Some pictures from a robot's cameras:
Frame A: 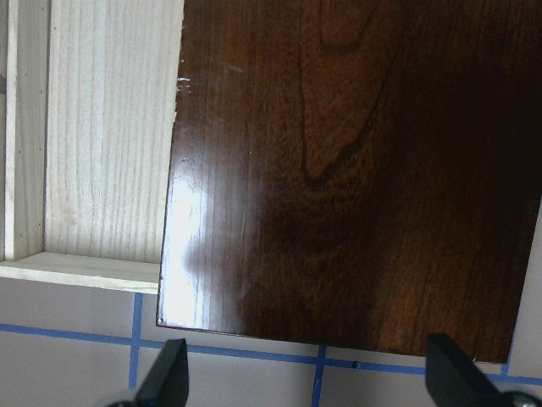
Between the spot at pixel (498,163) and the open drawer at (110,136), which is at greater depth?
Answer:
The open drawer at (110,136).
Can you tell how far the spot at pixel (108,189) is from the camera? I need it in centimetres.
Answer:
41.2 centimetres.
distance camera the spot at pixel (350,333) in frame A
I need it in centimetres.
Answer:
28.3 centimetres.
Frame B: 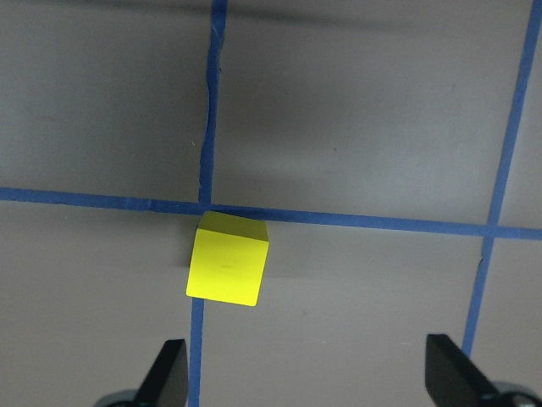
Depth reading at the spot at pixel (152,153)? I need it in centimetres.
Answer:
29.0 centimetres.
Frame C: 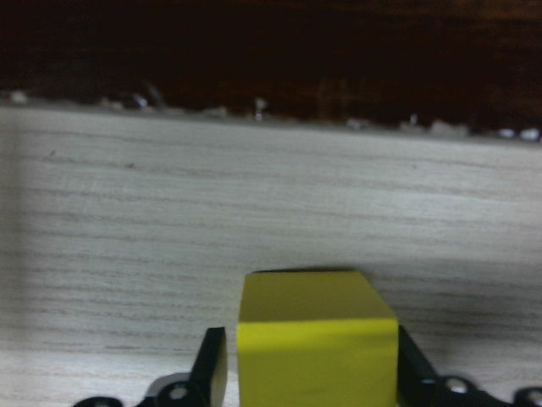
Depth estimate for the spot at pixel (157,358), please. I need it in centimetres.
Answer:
15.3 centimetres.
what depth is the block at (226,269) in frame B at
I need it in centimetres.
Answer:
26.1 centimetres.
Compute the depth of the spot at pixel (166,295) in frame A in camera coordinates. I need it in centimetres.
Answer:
27.8 centimetres.
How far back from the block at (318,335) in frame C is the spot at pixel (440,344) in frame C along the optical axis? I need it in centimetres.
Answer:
4.7 centimetres.
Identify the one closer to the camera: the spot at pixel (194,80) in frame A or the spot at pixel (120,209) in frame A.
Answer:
The spot at pixel (194,80) in frame A.
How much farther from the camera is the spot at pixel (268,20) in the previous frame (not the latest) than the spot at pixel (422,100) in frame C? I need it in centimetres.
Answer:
15.4 centimetres.
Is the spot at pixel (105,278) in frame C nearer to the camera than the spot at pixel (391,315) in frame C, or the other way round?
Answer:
The spot at pixel (391,315) in frame C.
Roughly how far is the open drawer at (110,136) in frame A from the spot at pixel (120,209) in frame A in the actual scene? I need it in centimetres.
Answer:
7.8 centimetres.
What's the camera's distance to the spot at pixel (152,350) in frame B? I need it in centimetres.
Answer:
32.7 centimetres.
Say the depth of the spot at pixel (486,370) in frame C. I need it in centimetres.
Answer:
16.1 centimetres.
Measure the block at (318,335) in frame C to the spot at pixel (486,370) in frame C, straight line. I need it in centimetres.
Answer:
9.7 centimetres.
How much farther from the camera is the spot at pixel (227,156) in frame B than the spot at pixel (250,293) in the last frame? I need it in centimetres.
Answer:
17.0 centimetres.
